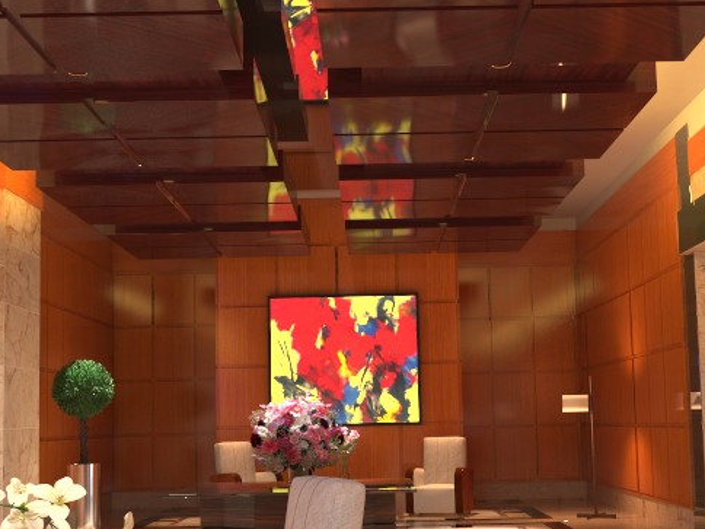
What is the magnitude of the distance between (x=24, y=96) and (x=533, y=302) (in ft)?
39.2

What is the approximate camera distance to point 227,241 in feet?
48.9

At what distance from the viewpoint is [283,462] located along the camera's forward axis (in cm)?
884

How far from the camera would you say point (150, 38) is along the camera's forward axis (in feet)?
23.3

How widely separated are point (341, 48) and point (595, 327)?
1107 centimetres

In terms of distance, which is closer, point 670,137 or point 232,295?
point 670,137

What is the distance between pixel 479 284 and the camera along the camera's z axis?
63.3 feet

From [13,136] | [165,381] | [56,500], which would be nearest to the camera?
[56,500]

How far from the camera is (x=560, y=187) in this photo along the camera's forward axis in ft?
38.8

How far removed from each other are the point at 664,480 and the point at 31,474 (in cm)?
661

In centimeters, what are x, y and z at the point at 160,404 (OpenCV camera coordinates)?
(-283, 207, 1917)

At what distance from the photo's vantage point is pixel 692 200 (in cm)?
1242

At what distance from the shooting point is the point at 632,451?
1528 cm

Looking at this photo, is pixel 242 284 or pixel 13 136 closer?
pixel 13 136

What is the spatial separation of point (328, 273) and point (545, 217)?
158 inches

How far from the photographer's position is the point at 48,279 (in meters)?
15.5

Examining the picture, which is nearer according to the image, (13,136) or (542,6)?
(542,6)

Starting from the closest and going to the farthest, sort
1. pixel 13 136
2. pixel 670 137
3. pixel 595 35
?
pixel 595 35
pixel 13 136
pixel 670 137

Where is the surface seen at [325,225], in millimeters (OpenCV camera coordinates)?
(-356, -525, 17269)

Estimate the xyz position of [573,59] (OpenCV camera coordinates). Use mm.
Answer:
(1310, -1218, 7633)

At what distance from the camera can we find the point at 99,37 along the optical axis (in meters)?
7.07

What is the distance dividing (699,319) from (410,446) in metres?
5.55

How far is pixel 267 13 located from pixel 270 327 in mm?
7987
